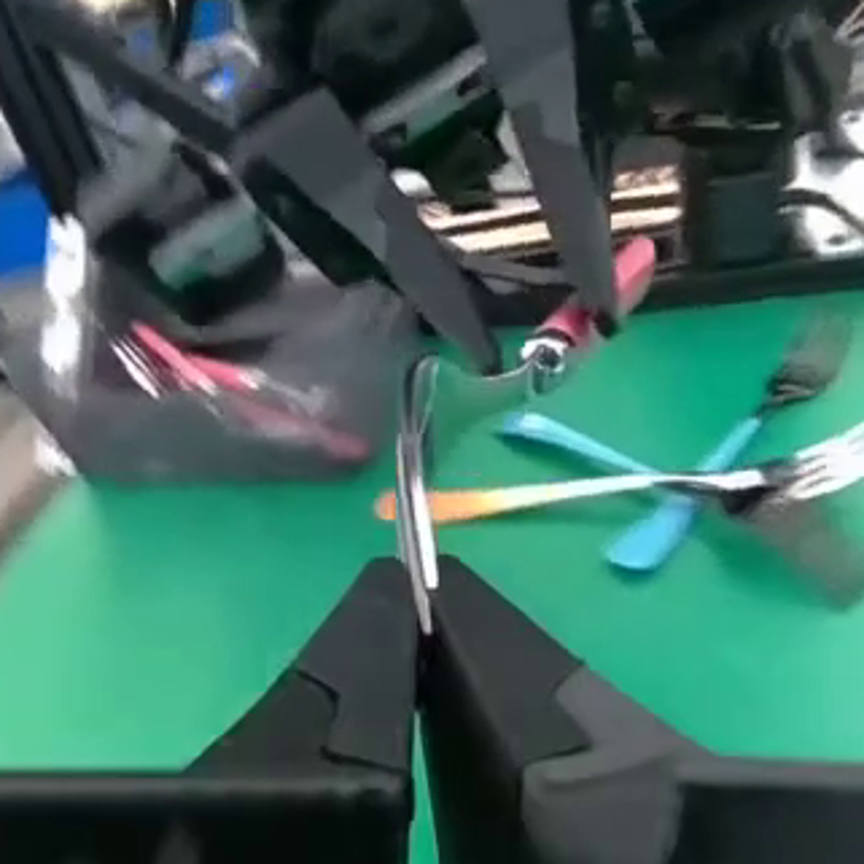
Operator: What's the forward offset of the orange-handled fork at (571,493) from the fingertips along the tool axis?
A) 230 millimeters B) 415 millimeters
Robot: A
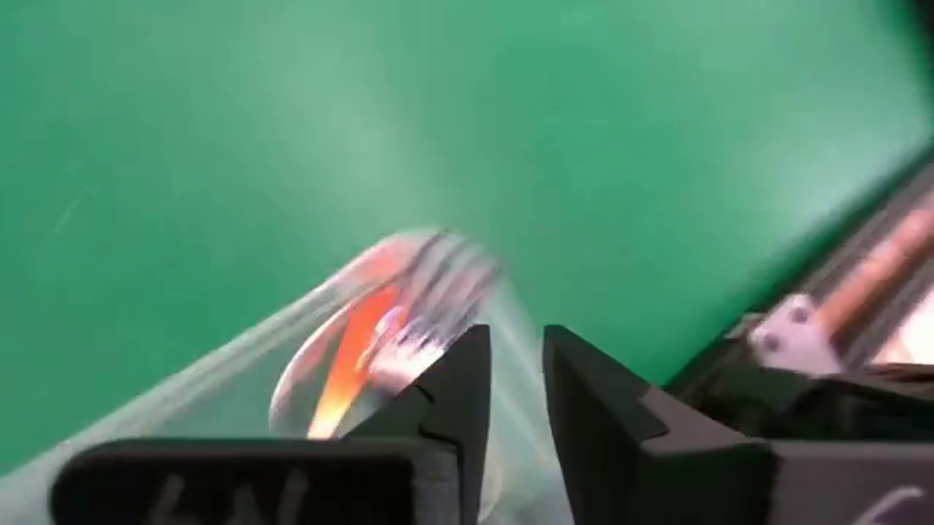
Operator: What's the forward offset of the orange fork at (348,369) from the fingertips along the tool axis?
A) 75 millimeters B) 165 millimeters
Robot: A
